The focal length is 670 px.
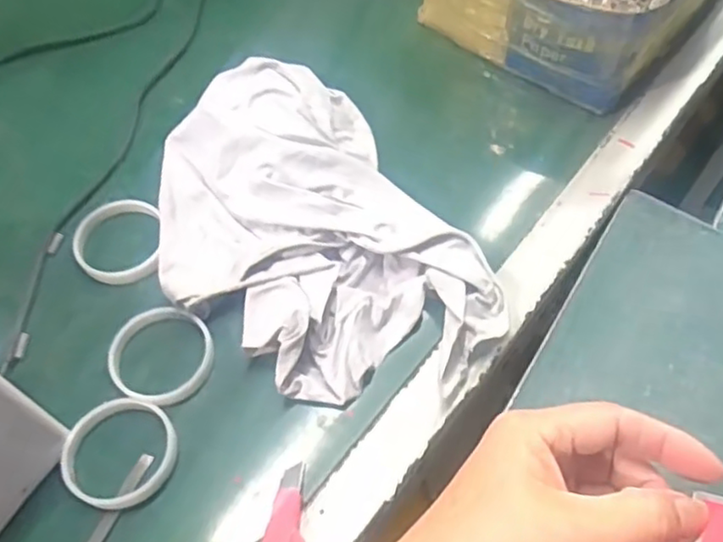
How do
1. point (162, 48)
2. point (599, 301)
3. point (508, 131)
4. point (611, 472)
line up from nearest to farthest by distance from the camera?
point (611, 472), point (599, 301), point (508, 131), point (162, 48)

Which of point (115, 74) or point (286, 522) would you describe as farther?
point (115, 74)

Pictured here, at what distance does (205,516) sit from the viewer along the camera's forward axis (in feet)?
1.711

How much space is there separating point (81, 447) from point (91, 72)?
1.393 ft

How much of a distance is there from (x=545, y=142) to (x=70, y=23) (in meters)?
0.591

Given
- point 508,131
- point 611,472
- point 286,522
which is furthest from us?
point 508,131

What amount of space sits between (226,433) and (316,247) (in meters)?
0.174

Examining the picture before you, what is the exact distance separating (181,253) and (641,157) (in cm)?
46.1

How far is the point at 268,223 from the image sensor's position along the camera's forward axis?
0.620 m

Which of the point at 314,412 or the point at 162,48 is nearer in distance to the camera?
the point at 314,412

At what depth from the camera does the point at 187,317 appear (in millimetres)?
595

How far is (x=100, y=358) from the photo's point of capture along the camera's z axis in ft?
1.936

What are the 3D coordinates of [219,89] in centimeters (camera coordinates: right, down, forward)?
(-14.1, -18.1, 68.3)

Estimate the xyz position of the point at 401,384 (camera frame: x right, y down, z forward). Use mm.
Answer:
(34, 95, 563)

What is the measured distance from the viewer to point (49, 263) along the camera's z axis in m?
0.641

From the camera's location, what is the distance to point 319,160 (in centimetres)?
64.3

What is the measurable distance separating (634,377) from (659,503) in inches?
15.42

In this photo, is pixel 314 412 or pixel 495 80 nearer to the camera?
pixel 314 412

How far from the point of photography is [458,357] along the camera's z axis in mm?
551

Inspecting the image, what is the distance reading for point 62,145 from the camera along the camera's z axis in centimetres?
71.0

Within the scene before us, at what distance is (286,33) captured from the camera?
2.640 feet

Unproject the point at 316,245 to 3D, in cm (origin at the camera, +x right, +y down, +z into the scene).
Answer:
(-3.9, -2.3, 60.3)

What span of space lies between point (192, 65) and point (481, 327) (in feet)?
1.502
